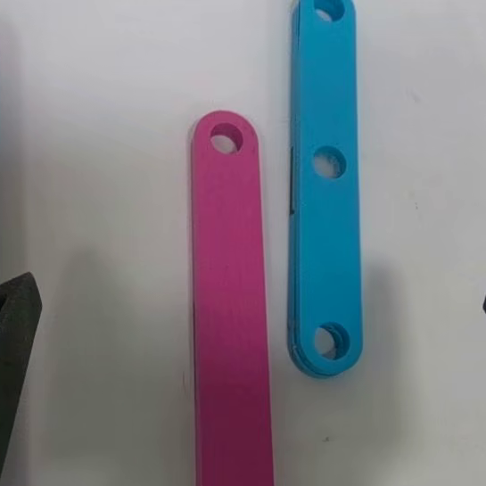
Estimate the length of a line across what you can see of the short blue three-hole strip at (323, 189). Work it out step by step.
Physical span ≈ 2.0 cm
Opposite edges: (290, 189), (358, 189)
Span in the image = 358 − 290 = 68 px
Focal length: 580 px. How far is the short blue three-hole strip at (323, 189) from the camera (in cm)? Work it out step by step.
Distance = focal length × physical span ÷ span in the image = 580 × 2.0 ÷ 68 = 17.1 cm
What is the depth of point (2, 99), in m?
0.151
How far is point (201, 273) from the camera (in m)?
0.146
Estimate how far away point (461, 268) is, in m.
0.172
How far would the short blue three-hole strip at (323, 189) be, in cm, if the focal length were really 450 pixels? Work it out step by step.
Distance = focal length × physical span ÷ span in the image = 450 × 2.0 ÷ 68 = 13.2 cm
